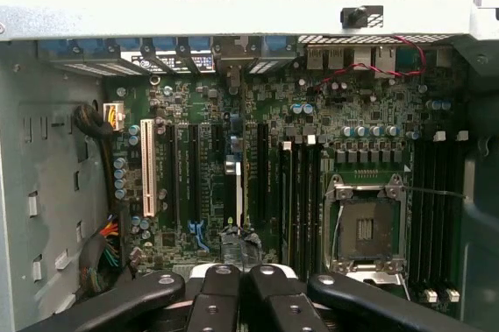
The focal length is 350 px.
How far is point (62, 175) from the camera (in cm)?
23.4
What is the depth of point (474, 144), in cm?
30.3
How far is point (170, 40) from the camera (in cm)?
18.6
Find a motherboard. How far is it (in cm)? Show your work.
Position in the image: (303, 165)
Endpoints: (114, 164), (461, 180)
Span in pixels = sqrt((461 - 114)**2 + (180 - 164)**2) = 347 px
True span ~ 31.7 cm
Distance from the camera = focal length * true span / span in pixels = 350 * 31.7 / 347 = 32.0 cm
